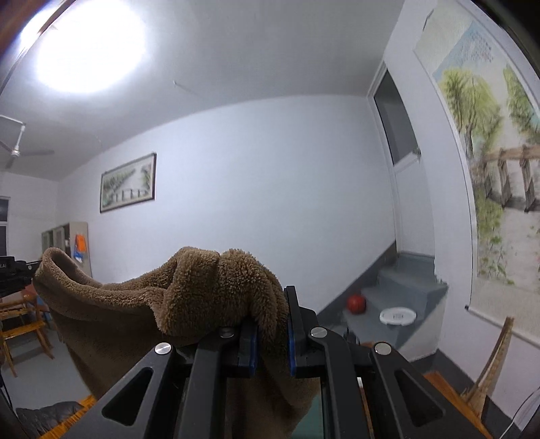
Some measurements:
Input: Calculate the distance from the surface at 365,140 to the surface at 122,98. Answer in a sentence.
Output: I get 2.89 metres.
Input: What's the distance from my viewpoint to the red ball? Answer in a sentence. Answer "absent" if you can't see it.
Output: I'd estimate 1.90 metres.
